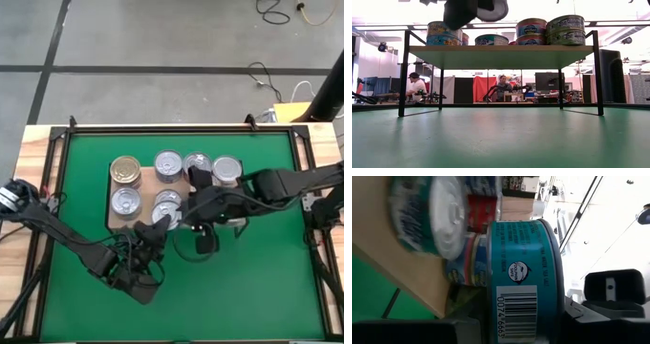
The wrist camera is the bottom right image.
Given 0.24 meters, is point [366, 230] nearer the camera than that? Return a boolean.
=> True
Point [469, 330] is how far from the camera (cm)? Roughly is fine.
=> 5 centimeters.
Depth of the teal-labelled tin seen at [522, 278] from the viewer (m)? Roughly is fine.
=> 0.07 meters.
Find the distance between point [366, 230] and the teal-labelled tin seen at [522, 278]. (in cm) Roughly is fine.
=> 11 centimeters.
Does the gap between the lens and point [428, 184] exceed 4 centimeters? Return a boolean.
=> True
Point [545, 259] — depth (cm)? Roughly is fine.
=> 7 centimeters.
